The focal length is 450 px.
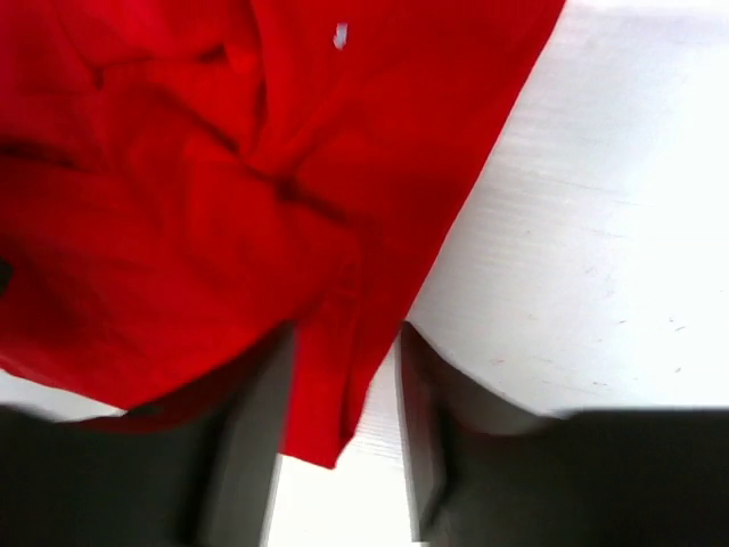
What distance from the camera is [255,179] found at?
0.602 ft

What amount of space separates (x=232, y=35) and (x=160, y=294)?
0.12 meters

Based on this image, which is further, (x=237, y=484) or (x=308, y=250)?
(x=308, y=250)

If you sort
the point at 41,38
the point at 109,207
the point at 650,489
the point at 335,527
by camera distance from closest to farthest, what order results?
the point at 650,489, the point at 41,38, the point at 109,207, the point at 335,527

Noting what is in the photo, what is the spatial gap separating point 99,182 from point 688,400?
0.942ft

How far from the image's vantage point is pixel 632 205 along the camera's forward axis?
165 mm

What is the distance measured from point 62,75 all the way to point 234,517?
17.9 centimetres

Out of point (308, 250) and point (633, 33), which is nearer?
point (633, 33)

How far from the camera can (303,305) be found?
20.9 cm

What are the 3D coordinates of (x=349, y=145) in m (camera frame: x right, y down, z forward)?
(-0.006, -0.051, 0.167)

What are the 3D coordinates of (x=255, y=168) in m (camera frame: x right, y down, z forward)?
(-0.044, -0.046, 0.181)

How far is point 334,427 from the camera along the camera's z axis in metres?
0.24

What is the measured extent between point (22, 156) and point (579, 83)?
0.23 metres

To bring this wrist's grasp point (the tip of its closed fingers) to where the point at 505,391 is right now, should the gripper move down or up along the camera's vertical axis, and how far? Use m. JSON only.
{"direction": "down", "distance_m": 0.039}

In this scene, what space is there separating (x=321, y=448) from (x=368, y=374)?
0.185ft

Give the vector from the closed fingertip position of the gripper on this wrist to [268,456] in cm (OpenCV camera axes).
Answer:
(-1.6, 2.4, -4.6)

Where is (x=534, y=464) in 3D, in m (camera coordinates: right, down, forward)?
(0.014, 0.016, 0.038)

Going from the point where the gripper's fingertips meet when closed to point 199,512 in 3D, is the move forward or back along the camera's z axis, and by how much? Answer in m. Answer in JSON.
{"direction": "back", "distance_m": 0.084}

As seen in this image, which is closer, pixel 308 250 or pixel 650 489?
pixel 650 489

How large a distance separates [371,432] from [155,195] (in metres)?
0.17

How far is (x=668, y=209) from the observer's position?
164mm

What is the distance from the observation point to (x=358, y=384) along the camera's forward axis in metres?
0.23

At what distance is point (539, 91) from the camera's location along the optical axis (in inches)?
5.96

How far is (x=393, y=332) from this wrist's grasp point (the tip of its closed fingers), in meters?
0.07

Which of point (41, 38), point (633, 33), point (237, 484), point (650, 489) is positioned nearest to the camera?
point (650, 489)

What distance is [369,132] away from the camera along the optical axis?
0.531 feet

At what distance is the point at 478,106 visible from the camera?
0.498 ft
